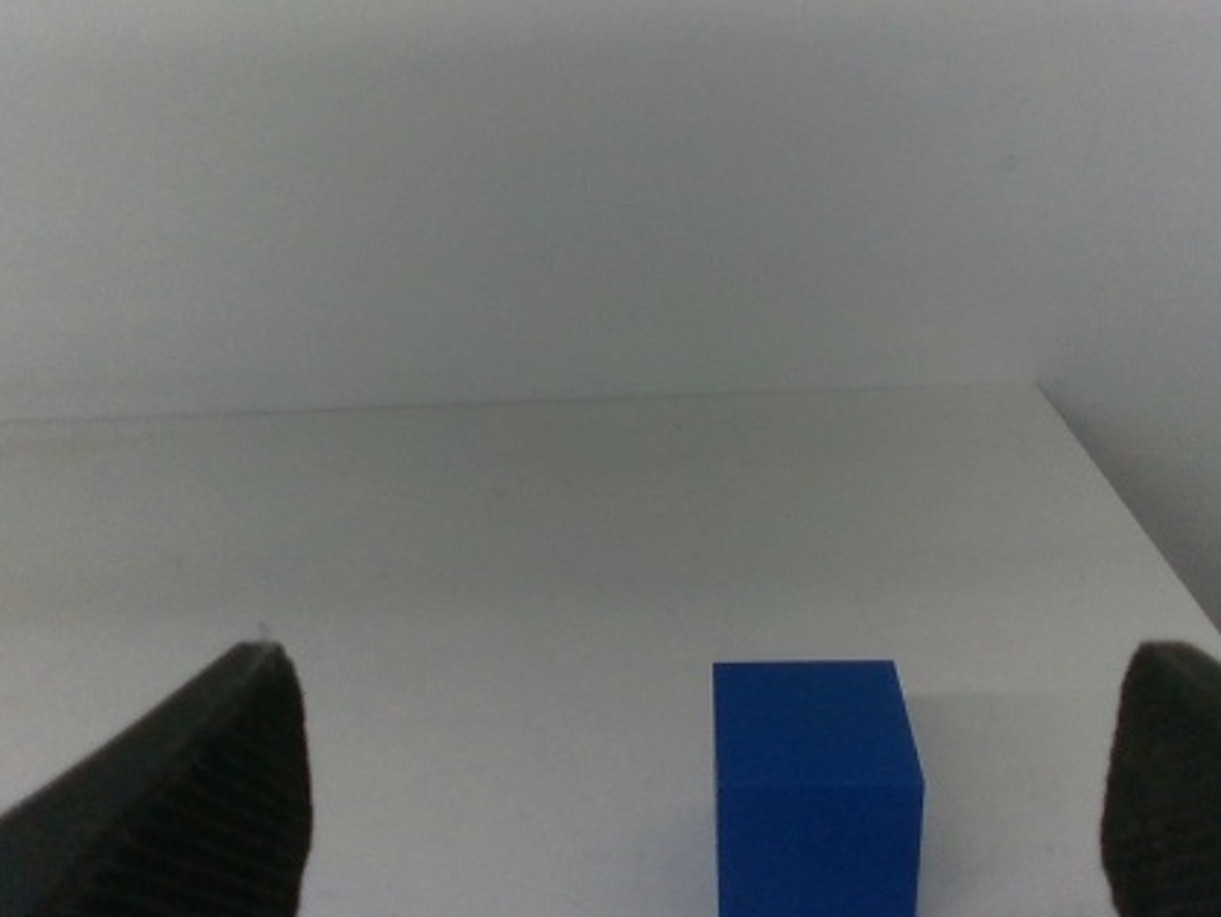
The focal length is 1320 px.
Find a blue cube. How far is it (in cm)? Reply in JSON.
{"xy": [819, 754], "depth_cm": 32.4}
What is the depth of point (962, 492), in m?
0.56
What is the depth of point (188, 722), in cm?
9.9
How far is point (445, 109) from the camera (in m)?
0.61
